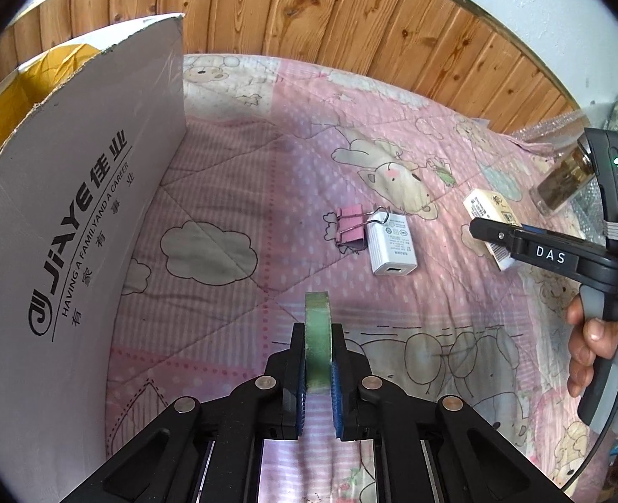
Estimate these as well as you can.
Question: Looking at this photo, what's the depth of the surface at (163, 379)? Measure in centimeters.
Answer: Approximately 11.8cm.

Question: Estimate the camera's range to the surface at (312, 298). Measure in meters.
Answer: Approximately 0.114m.

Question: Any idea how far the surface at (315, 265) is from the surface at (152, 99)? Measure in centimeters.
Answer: Approximately 15.5cm.

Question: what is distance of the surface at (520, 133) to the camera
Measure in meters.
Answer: Approximately 0.431m.

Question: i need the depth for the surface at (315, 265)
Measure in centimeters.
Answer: Approximately 17.5cm.

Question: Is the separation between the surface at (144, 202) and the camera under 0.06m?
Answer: No.

